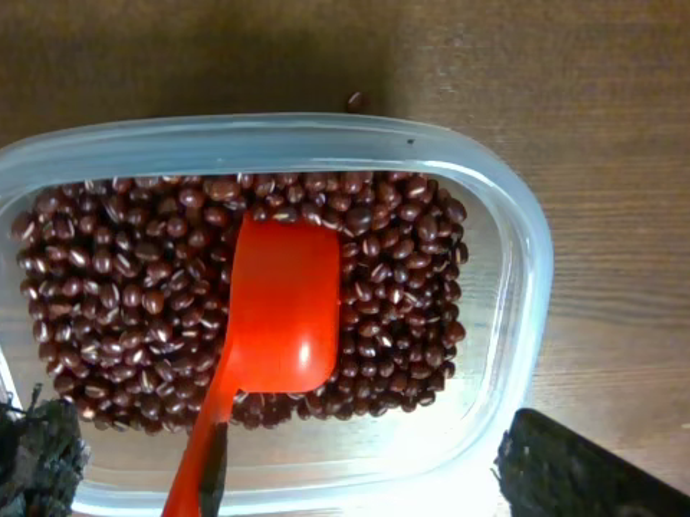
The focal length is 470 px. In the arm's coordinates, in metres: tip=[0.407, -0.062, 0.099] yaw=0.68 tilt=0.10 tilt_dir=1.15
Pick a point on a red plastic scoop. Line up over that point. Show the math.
Red plastic scoop: at (278, 359)
Spot straight below the gripper: (286, 334)
Offset right in the image ≈ -0.003 m
Offset up in the image ≈ -0.008 m
Image right, in the arm's axes = (cos(yaw), sin(yaw)) = (cos(0.68), sin(0.68)) = (0.778, 0.629)
Image up, in the arm's axes = (-sin(yaw), cos(yaw)) = (-0.629, 0.778)
Move = offset right × image right + offset up × image up = -0.003 × (0.778, 0.629) + (-0.008) × (-0.629, 0.778) = (0.003, -0.008) m
Goal = tip + move = (0.407, -0.062) + (0.003, -0.008) = (0.410, -0.070) m
Length of the move = √(0.003² + (-0.008)²) = 0.009 m
Lined up before the move (within 0.02 m)? 0.009 < 0.02, so yes
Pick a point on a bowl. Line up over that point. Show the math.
Bowl: at (419, 466)
Spot straight below the gripper: (286, 334)
Offset right in the image ≈ 0.044 m
Offset up in the image ≈ -0.054 m
Image right, in the arm's axes = (cos(yaw), sin(yaw)) = (cos(0.68), sin(0.68)) = (0.778, 0.629)
Image up, in the arm's axes = (-sin(yaw), cos(yaw)) = (-0.629, 0.778)
Move = offset right × image right + offset up × image up = 0.044 × (0.778, 0.629) + (-0.054) × (-0.629, 0.778) = (0.068, -0.014) m
Goal = tip + move = (0.407, -0.062) + (0.068, -0.014) = (0.475, -0.076) m
Length of the move = √(0.068² + (-0.014)²) = 0.069 m
Lined up before the move (within 0.02 m)? 0.069 ≥ 0.02, so no
